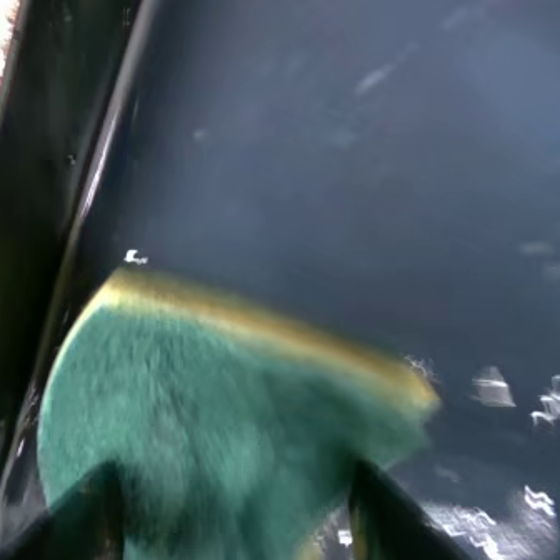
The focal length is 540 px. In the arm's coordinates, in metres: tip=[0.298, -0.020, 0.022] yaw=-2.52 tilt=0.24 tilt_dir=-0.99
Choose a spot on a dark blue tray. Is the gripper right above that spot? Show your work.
Dark blue tray: pixel (404, 199)
Going straight down, the gripper lands at: (231, 492)
Error right in the picture ~ 0.036 m
Error up in the picture ~ 0.050 m
Picture right, in the arm's axes = (cos(yaw), sin(yaw)) = (cos(-2.52), sin(-2.52)) = (-0.813, -0.582)
Picture up, in the arm's axes = (-sin(yaw), cos(yaw)) = (0.582, -0.813)
Move = error right * picture right + error up * picture up = 0.036 * (-0.813, -0.582) + 0.050 * (0.582, -0.813) = (0.000, -0.062) m
New position = tip + move = (0.298, -0.020) + (0.000, -0.062) = (0.298, -0.082) m
Length of the move = sqrt(0.000**2 + (-0.062)**2) = 0.062 m
Lined up (within 0.02 m)? 0.062 >= 0.02, so no
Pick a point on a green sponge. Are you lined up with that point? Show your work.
Green sponge: pixel (202, 415)
Going straight down, the gripper lands at: (231, 492)
Error right in the picture ~ -0.005 m
Error up in the picture ~ 0.015 m
Picture right, in the arm's axes = (cos(yaw), sin(yaw)) = (cos(-2.52), sin(-2.52)) = (-0.813, -0.582)
Picture up, in the arm's axes = (-sin(yaw), cos(yaw)) = (0.582, -0.813)
Move = error right * picture right + error up * picture up = -0.005 * (-0.813, -0.582) + 0.015 * (0.582, -0.813) = (0.013, -0.009) m
New position = tip + move = (0.298, -0.020) + (0.013, -0.009) = (0.311, -0.029) m
Length of the move = sqrt(0.013**2 + (-0.009)**2) = 0.016 m
Lined up (within 0.02 m)? 0.016 < 0.02, so yes
